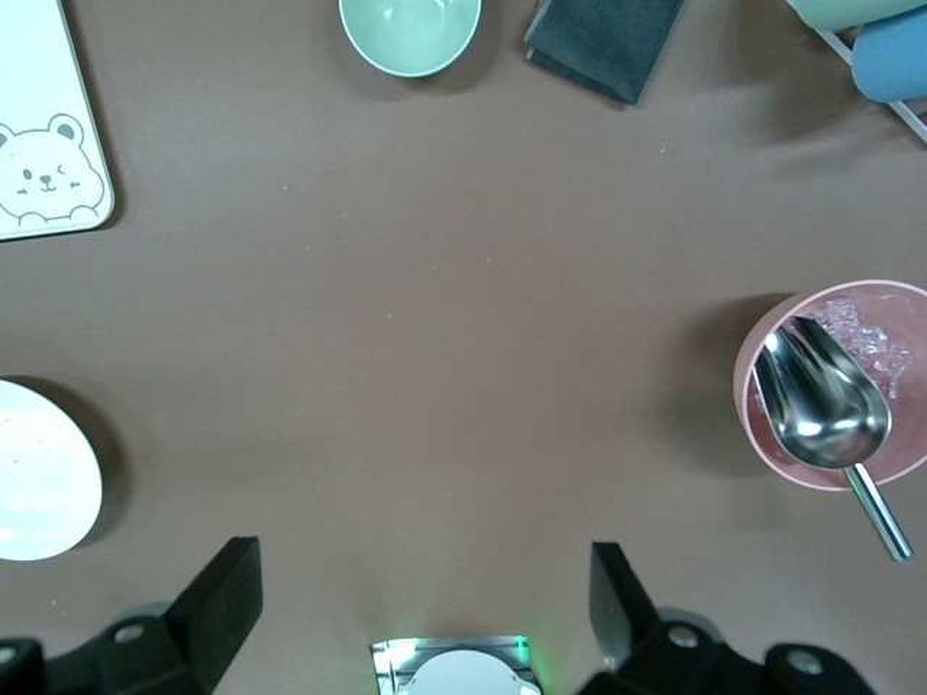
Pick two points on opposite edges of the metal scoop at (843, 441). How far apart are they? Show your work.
Actual size ≈ 8.5 cm
Edge pixels: (817, 467), (885, 402)
Apparent size = sqrt((885 - 817)^2 + (467 - 402)^2) = 94 px
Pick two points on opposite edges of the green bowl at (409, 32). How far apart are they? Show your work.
Actual size ≈ 11.0 cm
Edge pixels: (348, 39), (471, 39)
Apparent size = 471 - 348 = 123 px
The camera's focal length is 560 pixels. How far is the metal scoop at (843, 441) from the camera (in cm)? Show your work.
Depth = focal length * actual size / apparent size = 560 * 8.5 / 94 = 50.6 cm
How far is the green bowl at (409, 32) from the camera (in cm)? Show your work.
Depth = focal length * actual size / apparent size = 560 * 11.0 / 123 = 50.1 cm
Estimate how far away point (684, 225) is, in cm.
55.9
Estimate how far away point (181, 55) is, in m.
0.538
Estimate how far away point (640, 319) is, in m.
0.585
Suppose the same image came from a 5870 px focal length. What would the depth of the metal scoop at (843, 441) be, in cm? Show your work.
Depth = focal length * actual size / apparent size = 5870 * 8.5 / 94 = 530.8 cm
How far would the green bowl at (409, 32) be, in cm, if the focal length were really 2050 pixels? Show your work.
Depth = focal length * actual size / apparent size = 2050 * 11.0 / 123 = 183.3 cm
